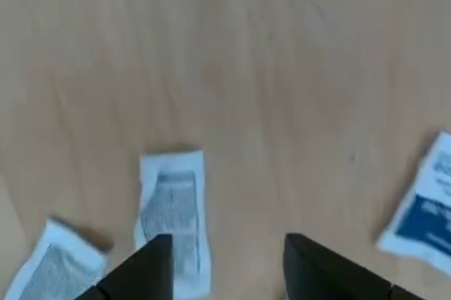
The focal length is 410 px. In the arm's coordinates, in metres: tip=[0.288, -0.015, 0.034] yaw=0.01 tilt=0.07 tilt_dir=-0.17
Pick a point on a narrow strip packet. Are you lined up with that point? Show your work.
Narrow strip packet: pixel (175, 219)
Where the gripper would land: (210, 193)
Offset right in the picture ≈ -0.013 m
Offset up in the picture ≈ -0.009 m
Picture right, in the arm's axes = (cos(yaw), sin(yaw)) = (cos(0.01), sin(0.01)) = (1.000, 0.010)
Picture up, in the arm's axes = (-sin(yaw), cos(yaw)) = (-0.010, 1.000)
Move = offset right * picture right + offset up * picture up = -0.013 * (1.000, 0.010) + (-0.009) * (-0.010, 1.000) = (-0.013, -0.009) m
Goal = tip + move = (0.288, -0.015) + (-0.013, -0.009) = (0.275, -0.024) m
Length of the move = sqrt((-0.013)^2 + (-0.009)^2) = 0.016 m
Lined up (within 0.02 m)? 0.016 < 0.02, so yes
